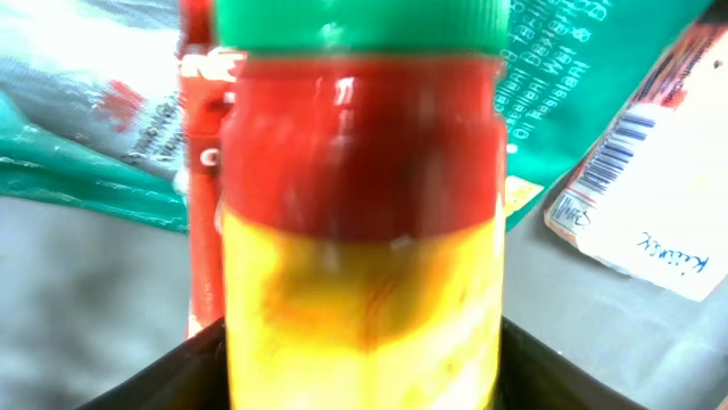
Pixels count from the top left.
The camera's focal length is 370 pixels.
- three-part end effector move to the red-and-yellow jar at (362,194): right 0 cm; up 5 cm; back 2 cm
